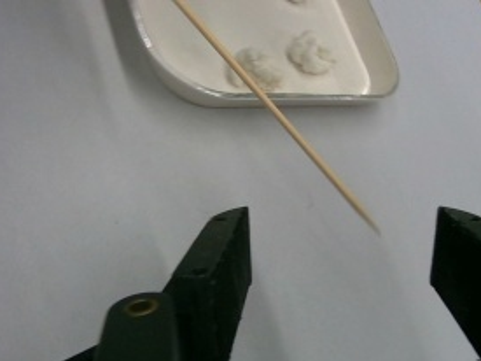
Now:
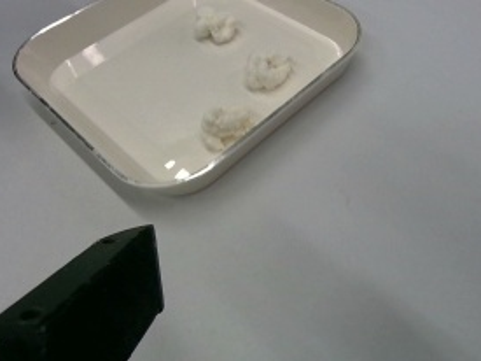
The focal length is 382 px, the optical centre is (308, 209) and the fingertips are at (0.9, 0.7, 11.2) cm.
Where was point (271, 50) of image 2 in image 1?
[326, 43]
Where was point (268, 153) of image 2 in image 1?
[271, 121]
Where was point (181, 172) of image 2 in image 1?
[191, 75]
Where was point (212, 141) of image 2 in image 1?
[236, 74]
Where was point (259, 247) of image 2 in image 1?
[219, 192]
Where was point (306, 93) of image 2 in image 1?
[330, 100]
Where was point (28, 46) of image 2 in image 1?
out of view
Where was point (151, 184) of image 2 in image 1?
[163, 62]
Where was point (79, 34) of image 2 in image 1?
out of view
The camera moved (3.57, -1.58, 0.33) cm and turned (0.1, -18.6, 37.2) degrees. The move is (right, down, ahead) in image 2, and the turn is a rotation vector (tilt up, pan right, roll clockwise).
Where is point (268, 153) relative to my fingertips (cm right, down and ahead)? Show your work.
In image 1: (271, 121)
Lens distortion: small
Corrected for the turn = (271, 121) rotated by (-0.1, 18.6, -37.2) degrees = (342, 123)
Disparity in x = 342 - 268 = 74 px
Pixels from centre = 342 - 308 = 34 px
Depth = (focal length * move right - pixels from centre * move ahead) / disparity = (382 * 3.57 - 34 * 0.33) / 74 = (1363.74 - 11.22) / 74 = 1352.52 / 74 = 18.3 cm
Right of the camera = (x - centre x) * depth / focal length = (268 - 308) * 18.3 / 382 = -1.9 cm
Down from the camera = (y - centre y) * depth / focal length = (153 - 209) * 18.3 / 382 = -2.7 cm
From the fingertips = (right, down, depth) - fingertips = (-1.9, -2.7, 18.3) - (0.9, 0.7, 11.2) = (-2.8, -3.4, 7.1) cm
Would closing now pinch that exact spot? no
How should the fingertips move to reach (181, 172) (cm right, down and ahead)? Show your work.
In image 1: (191, 75)
Lens distortion: small
Corrected for the turn = (191, 75) rotated by (-0.1, 18.6, -37.2) degrees = (258, 139)
Disparity in x = 258 - 181 = 77 px
Pixels from centre = 258 - 308 = -50 px
Depth = (focal length * move right - pixels from centre * move ahead) / disparity = (382 * 3.57 - (-50) * 0.33) / 77 = (1363.74 - (-16.5)) / 77 = 1380.24 / 77 = 17.9 cm
Right of the camera = (x - centre x) * depth / focal length = (181 - 308) * 17.9 / 382 = -6.0 cm
Down from the camera = (y - centre y) * depth / focal length = (172 - 209) * 17.9 / 382 = -1.7 cm
From the fingertips = (right, down, depth) - fingertips = (-6.0, -1.7, 17.9) - (0.9, 0.7, 11.2) = (-6.9, -2.4, 6.7) cm
Would closing now pinch that exact spot? no
